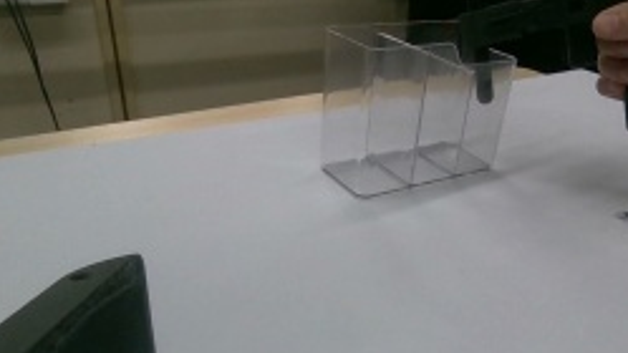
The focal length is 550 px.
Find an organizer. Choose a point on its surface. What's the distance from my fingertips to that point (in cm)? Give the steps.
Where the fingertips would meet: pixel (397, 276), depth ≈ 11.4 cm
Organizer: pixel (414, 104), depth ≈ 35.2 cm
Forward = object depth - fingertip depth = 35.2 - 11.4 = 23.8 cm
Right of the fingertips ≈ 3.1 cm
Down from the fingertips ≈ -9.5 cm
Distance = √(forward² + right² + down²) = √(23.8² + 3.1² + (-9.5)²) = 25.8 cm
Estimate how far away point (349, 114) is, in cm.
35.5
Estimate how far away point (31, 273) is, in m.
0.279
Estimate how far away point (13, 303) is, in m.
0.258
